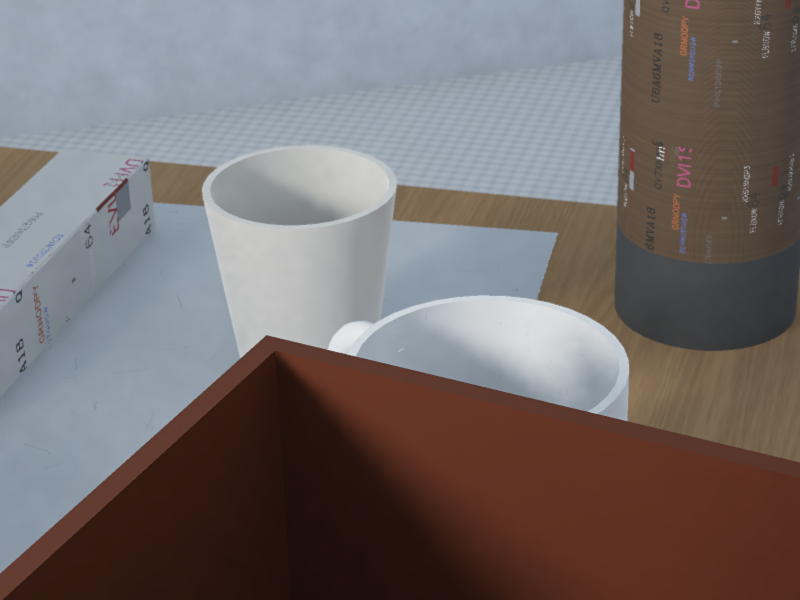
what is distance of the cup at pixel 301,260 to the camera
(in m)

0.723 m

Ranking point 291,320 and point 265,140 by distance from the camera, which comes out farther?

Point 265,140

What's the distance from my viewpoint to point 565,72? (in m)

3.394 m

Of point 499,508 and point 655,325, which lies nearer to the camera?

Point 499,508

